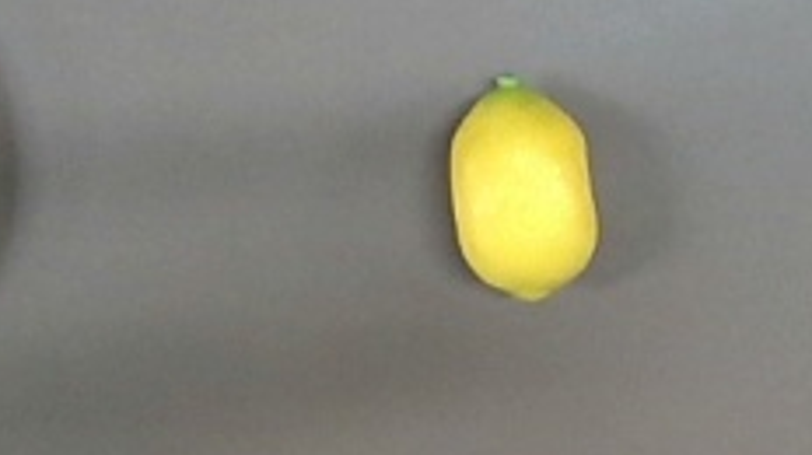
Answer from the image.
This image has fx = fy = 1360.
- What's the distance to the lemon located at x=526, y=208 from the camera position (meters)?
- 0.540 meters.
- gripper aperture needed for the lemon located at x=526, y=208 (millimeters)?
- 57 millimeters.
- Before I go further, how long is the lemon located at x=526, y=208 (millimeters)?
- 93 millimeters.
